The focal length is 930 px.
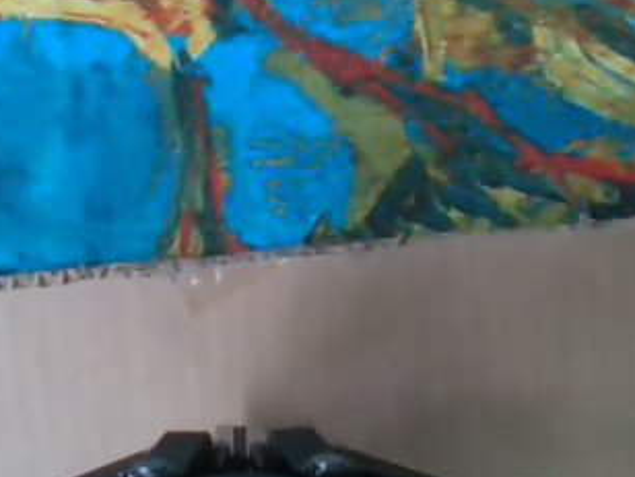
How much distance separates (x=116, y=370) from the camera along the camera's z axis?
274 millimetres

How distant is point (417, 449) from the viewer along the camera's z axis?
274 millimetres

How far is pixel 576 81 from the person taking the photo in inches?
10.26

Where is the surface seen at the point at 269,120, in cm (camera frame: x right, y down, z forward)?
(-1.4, -3.4, 26.5)

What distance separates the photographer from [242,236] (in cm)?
27.0

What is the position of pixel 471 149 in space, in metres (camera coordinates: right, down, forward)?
(0.043, -0.025, 0.265)

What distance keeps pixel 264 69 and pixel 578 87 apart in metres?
0.087

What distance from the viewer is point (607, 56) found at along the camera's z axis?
25.9cm

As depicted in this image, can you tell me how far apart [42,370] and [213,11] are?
117 millimetres

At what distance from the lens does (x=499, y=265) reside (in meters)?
0.266

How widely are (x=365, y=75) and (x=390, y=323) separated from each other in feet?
0.232

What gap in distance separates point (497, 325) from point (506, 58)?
7.5 cm

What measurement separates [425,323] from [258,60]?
0.290ft

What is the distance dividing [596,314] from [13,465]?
0.176 m

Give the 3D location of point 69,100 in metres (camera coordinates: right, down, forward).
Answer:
(-0.072, -0.040, 0.266)

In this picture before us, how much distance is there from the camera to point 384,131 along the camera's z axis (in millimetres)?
265

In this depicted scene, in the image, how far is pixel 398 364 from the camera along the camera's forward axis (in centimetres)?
27.1

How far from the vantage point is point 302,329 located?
0.888 ft
